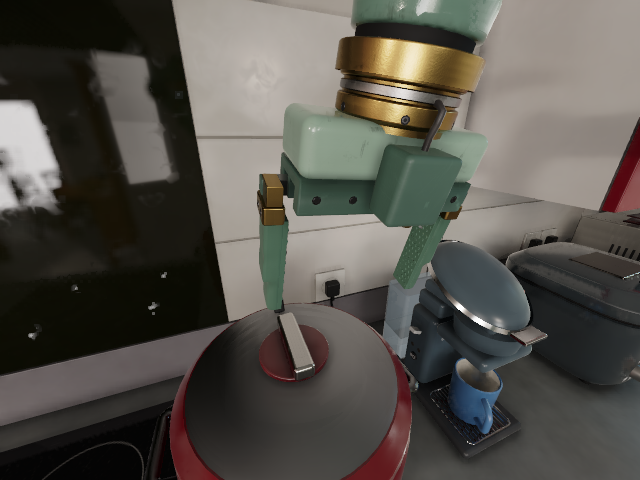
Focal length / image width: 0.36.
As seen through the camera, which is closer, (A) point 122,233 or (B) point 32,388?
(A) point 122,233

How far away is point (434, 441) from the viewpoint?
46.9 cm

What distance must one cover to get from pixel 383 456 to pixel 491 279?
0.329m

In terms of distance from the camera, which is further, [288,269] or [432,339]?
[288,269]

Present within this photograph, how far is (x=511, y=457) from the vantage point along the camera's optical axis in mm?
445

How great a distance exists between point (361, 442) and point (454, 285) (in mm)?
285

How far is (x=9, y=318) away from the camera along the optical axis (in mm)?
439

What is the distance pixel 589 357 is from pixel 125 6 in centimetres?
106.5

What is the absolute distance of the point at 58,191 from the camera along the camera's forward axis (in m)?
0.401

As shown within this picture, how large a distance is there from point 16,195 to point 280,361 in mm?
483

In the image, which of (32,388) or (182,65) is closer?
(182,65)

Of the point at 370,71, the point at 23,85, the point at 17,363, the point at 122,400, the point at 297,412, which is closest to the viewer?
the point at 370,71

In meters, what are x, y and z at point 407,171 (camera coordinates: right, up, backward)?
(0.038, 0.030, -0.107)

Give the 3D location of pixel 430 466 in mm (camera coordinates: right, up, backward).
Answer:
(192, -394, -433)

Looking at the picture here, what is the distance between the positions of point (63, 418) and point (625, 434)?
3.650ft

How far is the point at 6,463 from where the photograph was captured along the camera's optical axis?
433mm

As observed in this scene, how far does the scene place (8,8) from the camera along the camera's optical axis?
0.319 meters

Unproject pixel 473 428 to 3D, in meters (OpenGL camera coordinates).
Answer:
(0.292, -0.358, -0.473)

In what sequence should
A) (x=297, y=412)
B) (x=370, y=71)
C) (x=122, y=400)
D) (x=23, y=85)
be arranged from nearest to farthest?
(x=370, y=71)
(x=297, y=412)
(x=23, y=85)
(x=122, y=400)

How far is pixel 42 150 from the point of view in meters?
0.377

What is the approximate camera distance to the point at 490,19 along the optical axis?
0.325ft

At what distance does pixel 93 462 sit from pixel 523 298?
2.583ft

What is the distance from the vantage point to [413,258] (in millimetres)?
209
